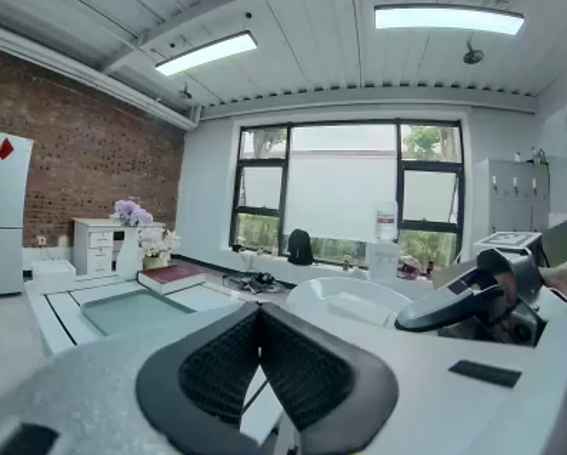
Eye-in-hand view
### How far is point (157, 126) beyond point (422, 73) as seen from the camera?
around 3.0 ft

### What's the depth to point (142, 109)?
around 8.6 ft

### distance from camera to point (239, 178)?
around 12.0 ft

